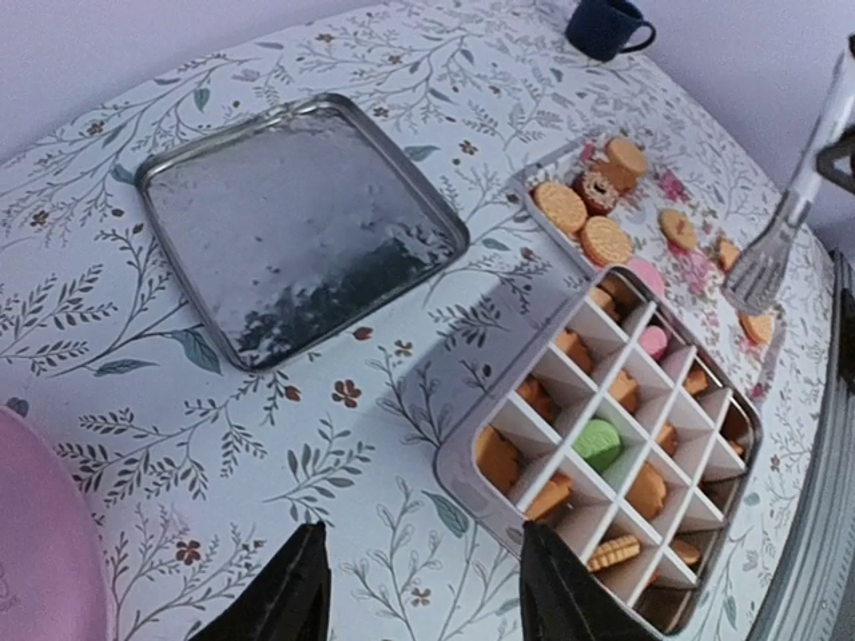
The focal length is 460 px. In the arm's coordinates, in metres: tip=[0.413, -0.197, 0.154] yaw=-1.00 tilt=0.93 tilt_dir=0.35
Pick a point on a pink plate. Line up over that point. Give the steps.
Pink plate: at (70, 577)
Where the gripper would land: (348, 529)
Offset right in the image: about -0.154 m
Offset up in the image: about -0.049 m
Image right, in the arm's axes = (cos(yaw), sin(yaw)) = (cos(-1.00), sin(-1.00)) = (0.540, -0.841)
Image up, in the arm's axes = (-sin(yaw), cos(yaw)) = (0.841, 0.540)
Move = offset right * image right + offset up * image up = -0.154 * (0.540, -0.841) + (-0.049) * (0.841, 0.540) = (-0.124, 0.103) m
Target = tip + move = (0.413, -0.197) + (-0.124, 0.103) = (0.289, -0.094) m
Distance to move = sqrt((-0.124)^2 + 0.103^2) = 0.161 m
Already lined up (within 0.02 m)? 0.161 >= 0.02, so no
